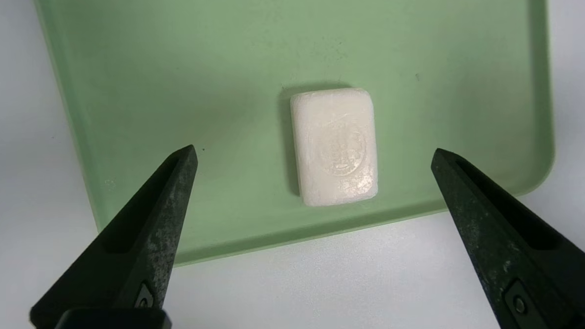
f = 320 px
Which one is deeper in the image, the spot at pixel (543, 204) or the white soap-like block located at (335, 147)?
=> The spot at pixel (543, 204) is further.
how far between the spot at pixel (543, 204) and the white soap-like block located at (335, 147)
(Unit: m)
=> The distance is about 0.216 m.
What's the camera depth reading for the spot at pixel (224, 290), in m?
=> I'd say 0.269 m.
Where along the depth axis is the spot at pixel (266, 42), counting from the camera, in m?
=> Roughly 0.247 m from the viewpoint.
